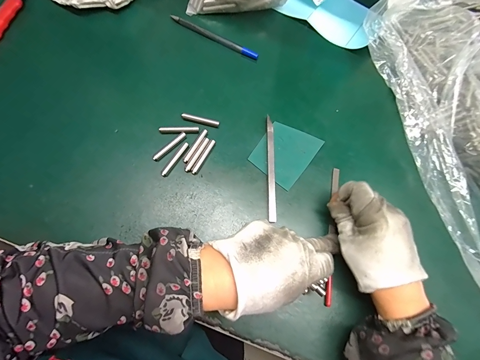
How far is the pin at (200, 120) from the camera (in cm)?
32.6
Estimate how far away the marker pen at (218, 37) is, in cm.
37.4
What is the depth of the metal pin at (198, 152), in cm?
31.2
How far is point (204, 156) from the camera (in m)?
0.31
